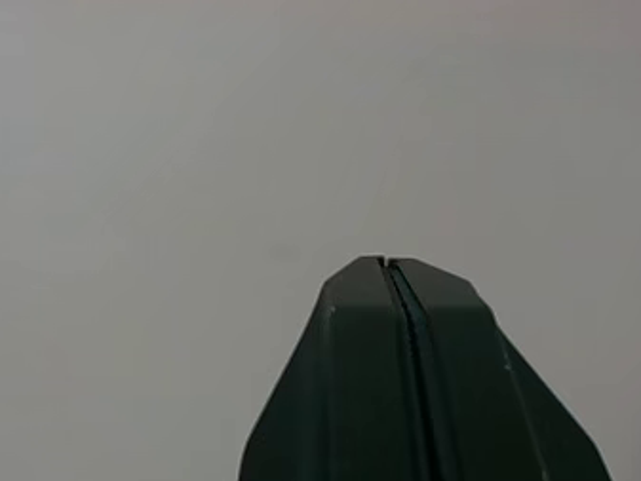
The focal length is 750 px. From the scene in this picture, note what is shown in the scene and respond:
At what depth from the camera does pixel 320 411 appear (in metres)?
0.065

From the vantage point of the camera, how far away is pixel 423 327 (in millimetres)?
73

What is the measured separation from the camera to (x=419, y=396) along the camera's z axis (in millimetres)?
68

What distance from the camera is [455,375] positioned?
0.225 feet

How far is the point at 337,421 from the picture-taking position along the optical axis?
0.064m

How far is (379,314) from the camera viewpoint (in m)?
0.074

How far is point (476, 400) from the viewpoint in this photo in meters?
0.067

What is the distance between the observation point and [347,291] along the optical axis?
7.8cm
